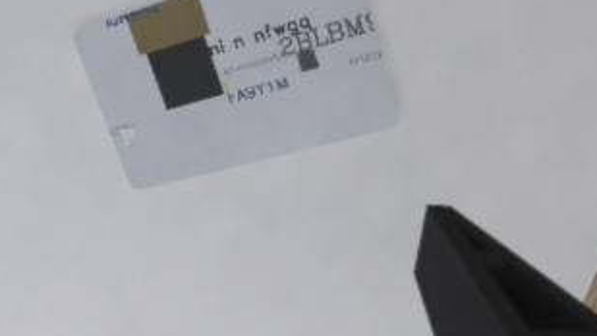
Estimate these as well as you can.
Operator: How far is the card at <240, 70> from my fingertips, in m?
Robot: About 0.072 m straight-line.
